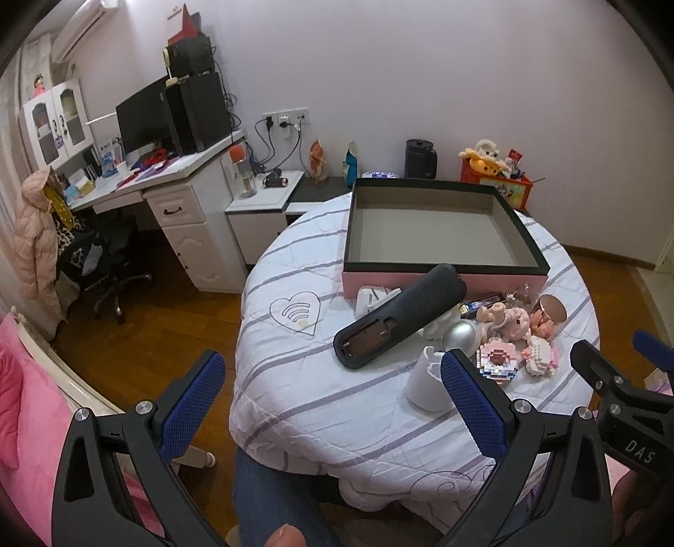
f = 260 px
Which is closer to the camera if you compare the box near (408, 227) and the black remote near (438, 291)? black remote
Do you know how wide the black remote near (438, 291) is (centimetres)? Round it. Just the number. 4
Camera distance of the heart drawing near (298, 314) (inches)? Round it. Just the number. 12
